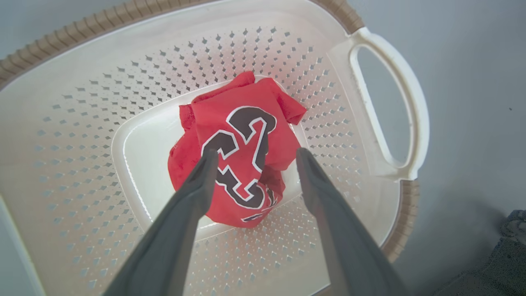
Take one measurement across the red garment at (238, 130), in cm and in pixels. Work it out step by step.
Real size ≈ 17.7 cm
Edges: (217, 222), (252, 72)
Size in the image = √((252 − 217)² + (222 − 72)²) = 154 px
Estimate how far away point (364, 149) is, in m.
0.18
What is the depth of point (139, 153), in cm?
27.5
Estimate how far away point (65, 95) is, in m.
0.17
